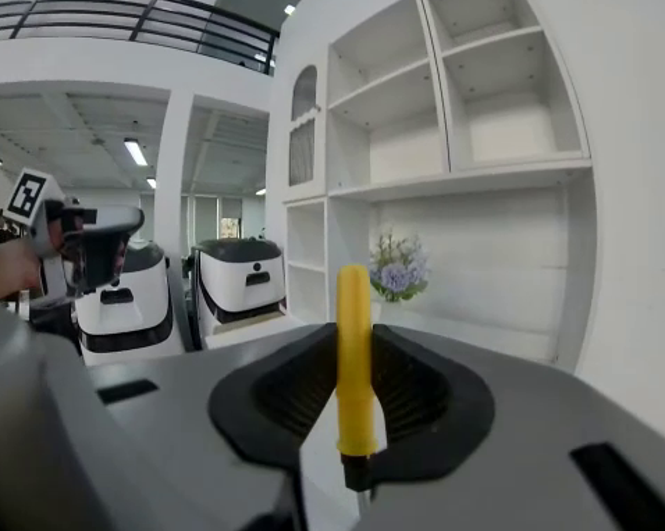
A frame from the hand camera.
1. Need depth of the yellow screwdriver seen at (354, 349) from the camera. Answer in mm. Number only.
111
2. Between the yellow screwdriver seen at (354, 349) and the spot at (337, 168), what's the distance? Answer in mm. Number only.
679
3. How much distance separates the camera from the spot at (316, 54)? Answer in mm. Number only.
589
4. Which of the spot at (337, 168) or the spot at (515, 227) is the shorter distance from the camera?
spot at (515, 227)
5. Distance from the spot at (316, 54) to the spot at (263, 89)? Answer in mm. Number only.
1563
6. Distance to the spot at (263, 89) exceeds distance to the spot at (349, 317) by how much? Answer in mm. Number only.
1542
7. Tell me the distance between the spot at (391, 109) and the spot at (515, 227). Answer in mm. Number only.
569
